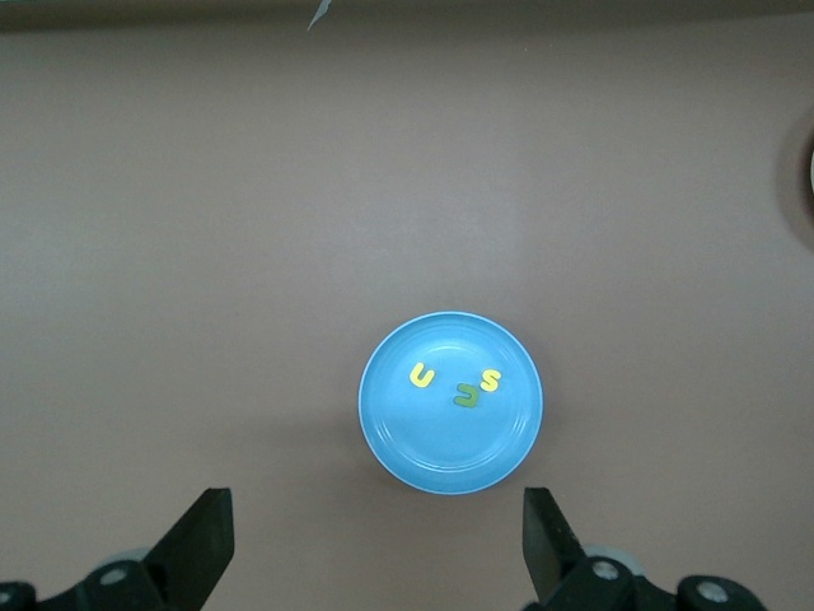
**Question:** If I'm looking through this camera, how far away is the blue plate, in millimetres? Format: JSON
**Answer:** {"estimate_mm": 546}

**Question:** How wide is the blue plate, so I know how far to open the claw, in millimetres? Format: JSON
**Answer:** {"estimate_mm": 198}

